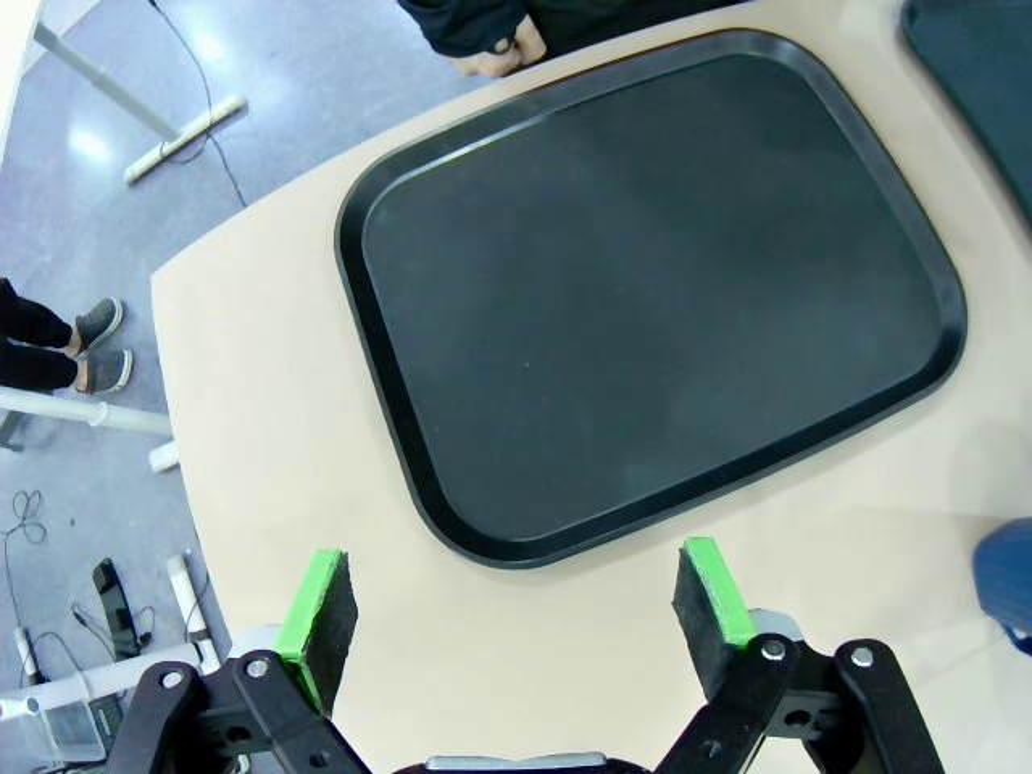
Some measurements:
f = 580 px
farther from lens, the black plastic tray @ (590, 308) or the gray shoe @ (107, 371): gray shoe
